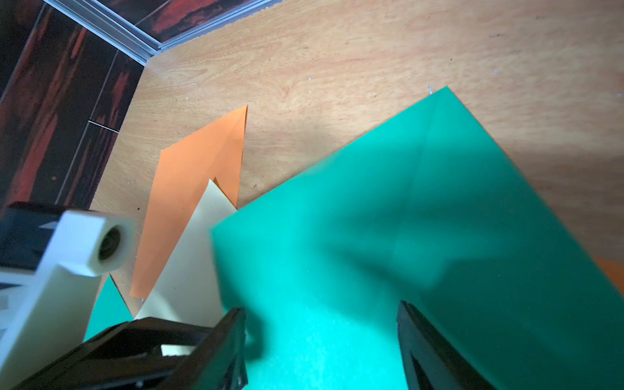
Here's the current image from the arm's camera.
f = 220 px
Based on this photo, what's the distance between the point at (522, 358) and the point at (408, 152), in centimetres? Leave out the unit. 9.5
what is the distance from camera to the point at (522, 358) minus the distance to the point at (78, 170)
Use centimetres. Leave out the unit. -41.7
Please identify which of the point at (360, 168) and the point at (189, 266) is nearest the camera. point at (360, 168)
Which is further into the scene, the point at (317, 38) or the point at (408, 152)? point at (317, 38)
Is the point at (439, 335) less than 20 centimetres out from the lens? yep
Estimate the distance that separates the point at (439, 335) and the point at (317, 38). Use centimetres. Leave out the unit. 22.3
